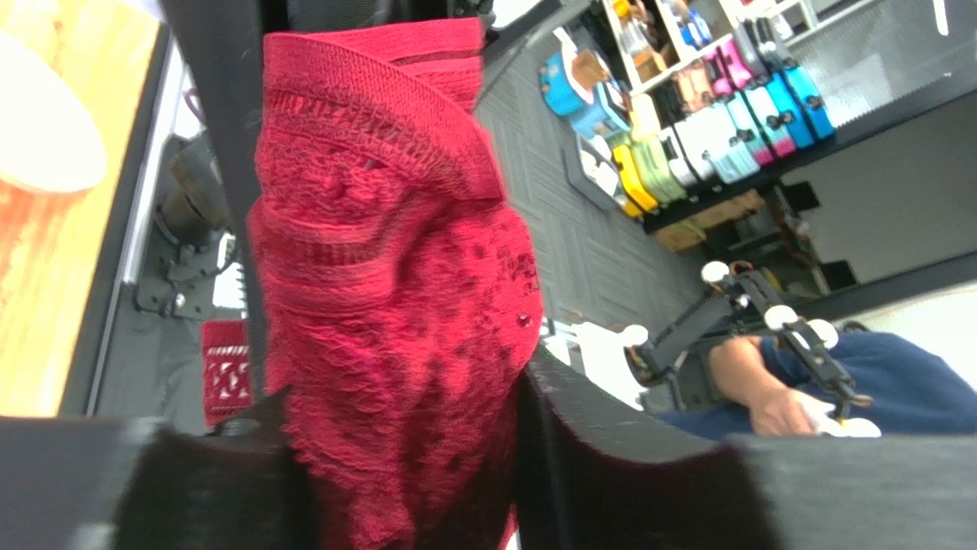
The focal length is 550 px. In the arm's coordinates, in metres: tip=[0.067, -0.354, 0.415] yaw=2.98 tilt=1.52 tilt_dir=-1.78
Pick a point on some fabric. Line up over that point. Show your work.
Fabric: pixel (389, 235)
Going straight down, the gripper lands at: (53, 512)
Gap right in the image ≈ -0.054 m, after correcting for the viewing angle (in raw pixels, the point is right of the landing spot)
Gap up in the image ≈ -0.024 m, after correcting for the viewing angle (in raw pixels, the point is above the landing spot)
Image right, in the arm's axes = (cos(yaw), sin(yaw)) = (cos(2.98), sin(2.98)) = (-0.987, 0.161)
Image up, in the arm's axes = (-sin(yaw), cos(yaw)) = (-0.161, -0.987)
Move = gap right * image right + gap up * image up = -0.054 * (-0.987, 0.161) + (-0.024) * (-0.161, -0.987) = (0.057, 0.015) m
New position = tip + move = (0.067, -0.354) + (0.057, 0.015) = (0.124, -0.339) m
Length of the move = sqrt(0.057^2 + 0.015^2) = 0.059 m
Lined up before moving (within 0.02 m)? 0.059 >= 0.02, so no
